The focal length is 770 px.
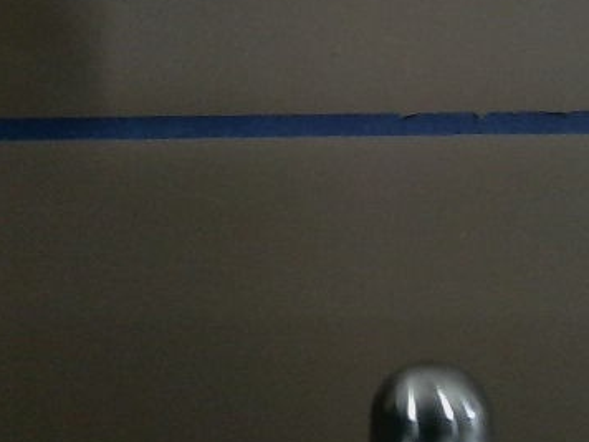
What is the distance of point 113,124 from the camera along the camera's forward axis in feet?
1.058

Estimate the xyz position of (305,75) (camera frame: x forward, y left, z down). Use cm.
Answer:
(30.9, -0.4, -5.9)

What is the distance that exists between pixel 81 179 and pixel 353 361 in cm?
13.2

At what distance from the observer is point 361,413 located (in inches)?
12.14

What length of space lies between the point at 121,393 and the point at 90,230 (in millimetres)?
66

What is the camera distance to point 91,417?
326 mm

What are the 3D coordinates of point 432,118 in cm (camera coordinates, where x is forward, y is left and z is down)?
(30.1, -5.5, -4.1)

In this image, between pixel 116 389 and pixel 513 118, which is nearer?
pixel 513 118

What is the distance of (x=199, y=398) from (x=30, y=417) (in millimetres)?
69

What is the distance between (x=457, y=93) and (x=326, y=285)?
93 mm

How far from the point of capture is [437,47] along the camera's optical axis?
0.300 m

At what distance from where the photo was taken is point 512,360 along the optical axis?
0.298 meters

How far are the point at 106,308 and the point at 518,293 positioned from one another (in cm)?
16.5

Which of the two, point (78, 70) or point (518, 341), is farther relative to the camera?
point (78, 70)

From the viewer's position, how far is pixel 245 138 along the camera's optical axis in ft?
1.029

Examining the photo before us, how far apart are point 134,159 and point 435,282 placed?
13.1 centimetres

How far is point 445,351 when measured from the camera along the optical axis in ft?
0.991

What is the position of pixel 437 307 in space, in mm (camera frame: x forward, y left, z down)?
(302, -56, 34)

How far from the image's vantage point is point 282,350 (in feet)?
1.027

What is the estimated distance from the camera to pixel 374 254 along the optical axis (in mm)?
306

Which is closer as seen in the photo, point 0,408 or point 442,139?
point 442,139
